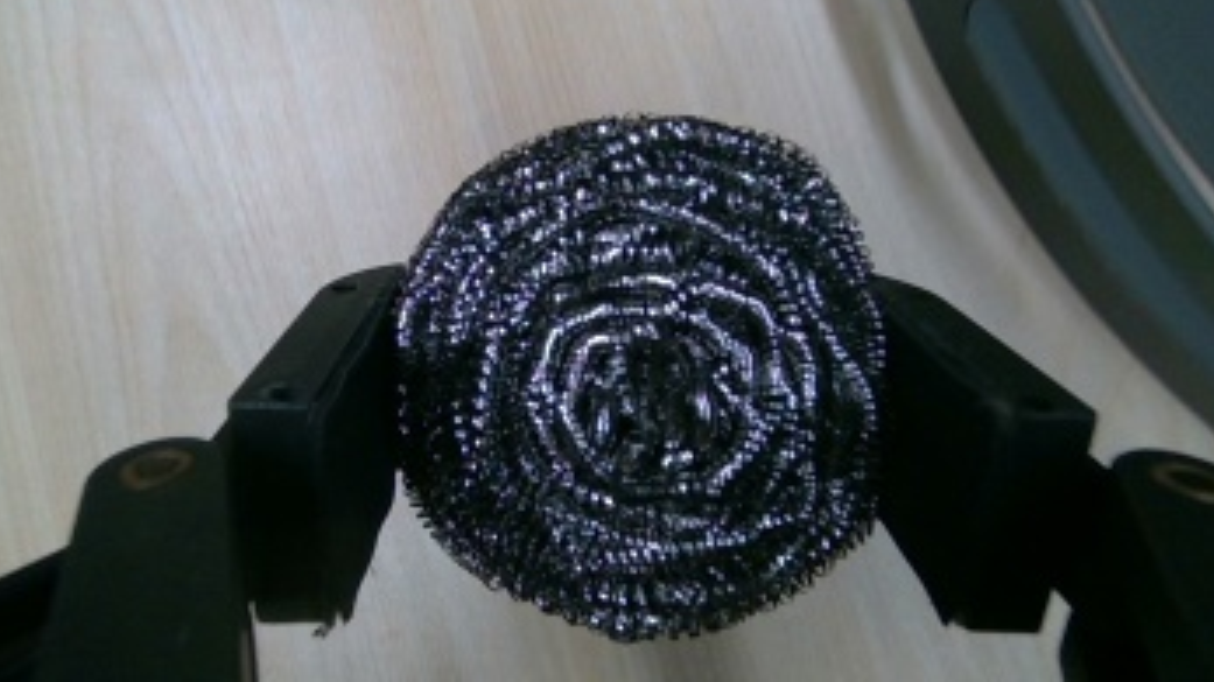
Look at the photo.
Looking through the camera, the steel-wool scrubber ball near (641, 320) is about 2.6 inches away.
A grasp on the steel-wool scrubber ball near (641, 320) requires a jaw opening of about 1.7 inches.
